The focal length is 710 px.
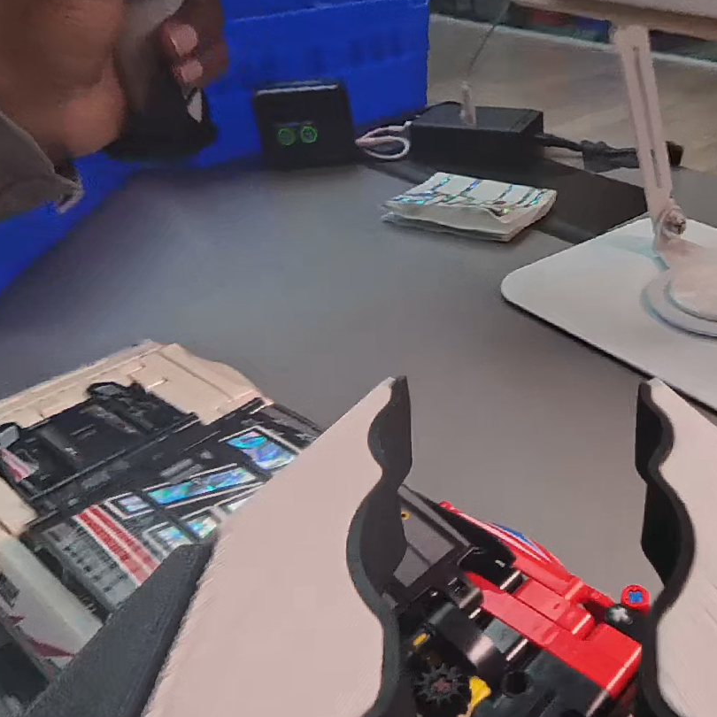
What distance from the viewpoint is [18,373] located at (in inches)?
16.41

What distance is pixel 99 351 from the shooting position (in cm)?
42.5

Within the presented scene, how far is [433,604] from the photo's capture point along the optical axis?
0.568 ft

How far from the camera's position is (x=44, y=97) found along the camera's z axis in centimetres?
34.9

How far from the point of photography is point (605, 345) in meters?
0.354

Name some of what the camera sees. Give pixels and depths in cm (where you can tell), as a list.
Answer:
- blue bin (323, 48): 69.8 cm
- brick-built car (94, 489)
- grey table (323, 305): 43.8 cm

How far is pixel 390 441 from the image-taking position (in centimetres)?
12.1
